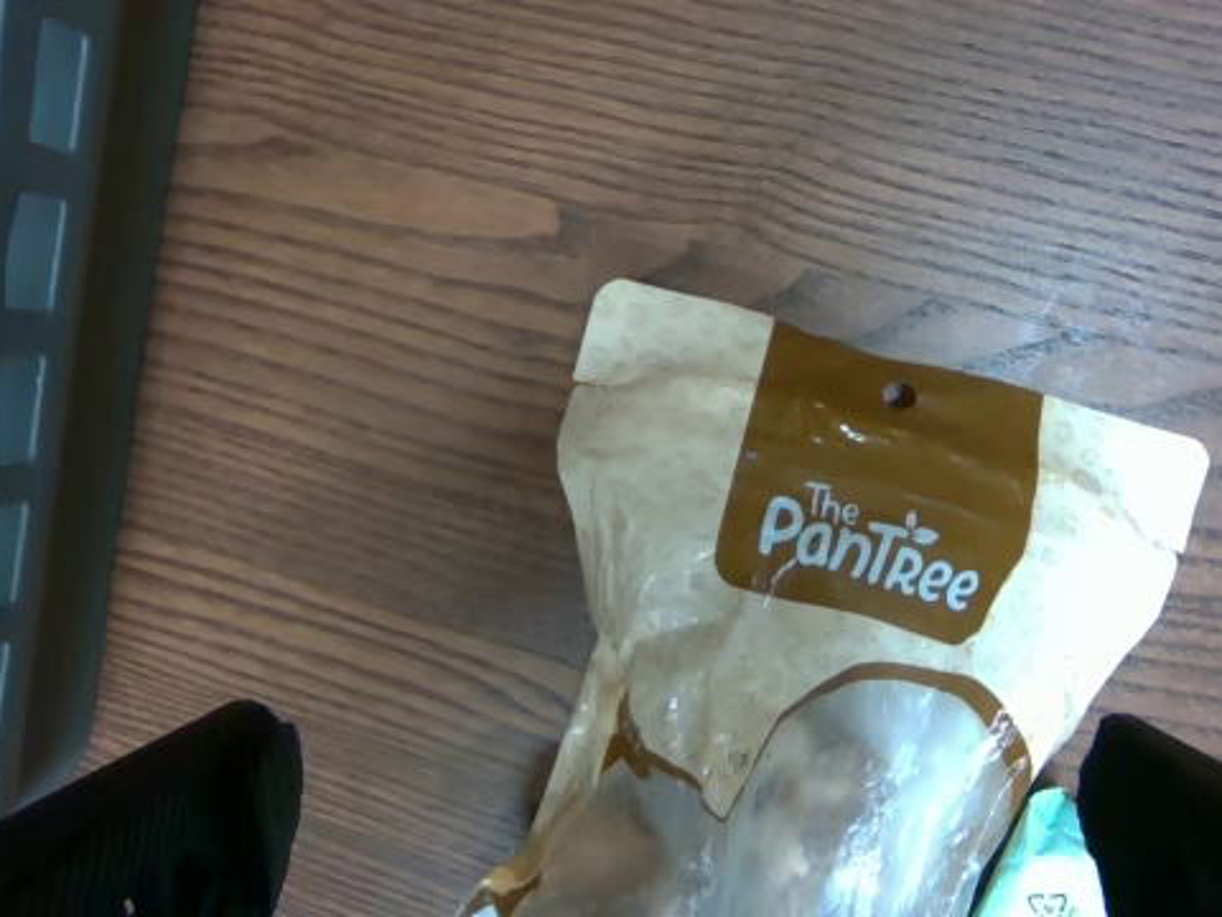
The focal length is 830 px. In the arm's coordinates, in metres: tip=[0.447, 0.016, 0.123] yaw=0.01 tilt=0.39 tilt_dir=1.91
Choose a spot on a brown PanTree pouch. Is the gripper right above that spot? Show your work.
Brown PanTree pouch: at (884, 531)
Where the gripper would land: (729, 580)
Error right in the picture: about 0.033 m
Error up in the picture: about 0.011 m
Picture right, in the arm's axes = (cos(yaw), sin(yaw)) = (cos(0.01), sin(0.01)) = (1.000, 0.010)
Picture up, in the arm's axes = (-sin(yaw), cos(yaw)) = (-0.010, 1.000)
Move = error right * picture right + error up * picture up = 0.033 * (1.000, 0.010) + 0.011 * (-0.010, 1.000) = (0.033, 0.011) m
Goal = tip + move = (0.447, 0.016) + (0.033, 0.011) = (0.480, 0.027) m
Length of the move = sqrt(0.033^2 + 0.011^2) = 0.035 m
Lined up (within 0.02 m)? 0.035 >= 0.02, so no
